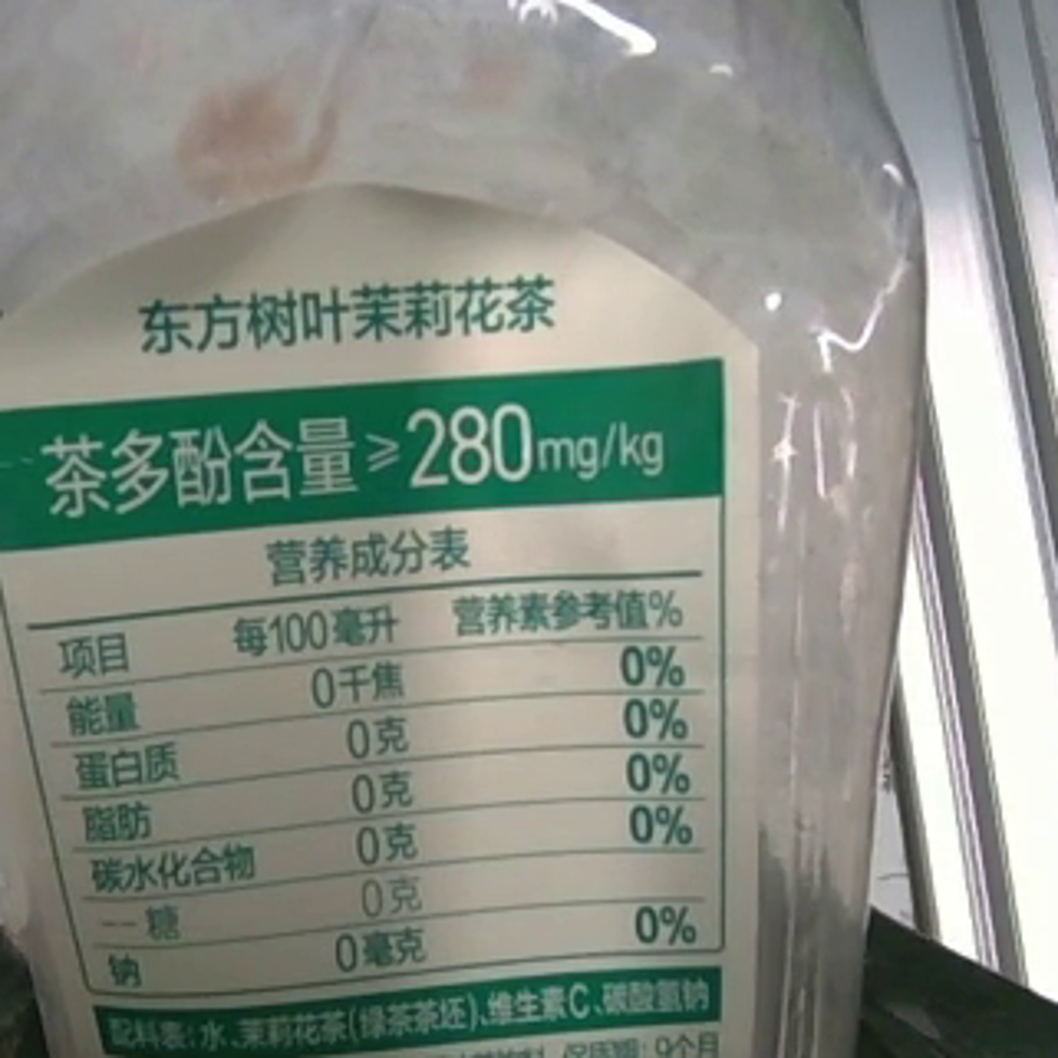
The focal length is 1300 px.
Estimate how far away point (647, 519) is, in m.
0.070
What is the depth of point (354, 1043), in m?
0.076
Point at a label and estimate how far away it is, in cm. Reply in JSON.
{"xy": [354, 502], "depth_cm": 6.8}
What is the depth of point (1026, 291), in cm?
32.5
